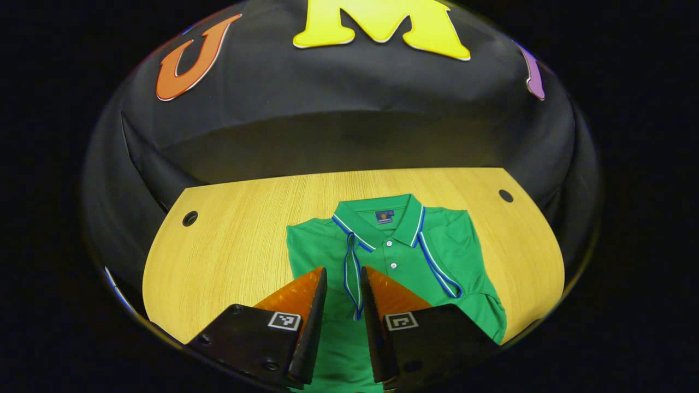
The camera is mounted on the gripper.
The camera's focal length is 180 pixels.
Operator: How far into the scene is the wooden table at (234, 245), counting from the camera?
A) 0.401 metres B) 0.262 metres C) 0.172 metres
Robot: B
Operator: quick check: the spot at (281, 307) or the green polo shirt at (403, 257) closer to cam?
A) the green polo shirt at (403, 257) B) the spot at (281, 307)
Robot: B
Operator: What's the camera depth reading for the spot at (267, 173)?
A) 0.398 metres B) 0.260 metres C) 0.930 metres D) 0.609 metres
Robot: A
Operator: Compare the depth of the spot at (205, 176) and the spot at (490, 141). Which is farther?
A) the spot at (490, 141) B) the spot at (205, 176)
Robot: B
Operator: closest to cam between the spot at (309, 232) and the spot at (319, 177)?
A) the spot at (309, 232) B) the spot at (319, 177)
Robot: A
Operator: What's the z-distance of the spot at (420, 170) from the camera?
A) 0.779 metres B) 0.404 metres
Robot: B
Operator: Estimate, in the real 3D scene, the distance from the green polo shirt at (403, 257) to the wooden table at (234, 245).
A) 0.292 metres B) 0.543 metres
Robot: A
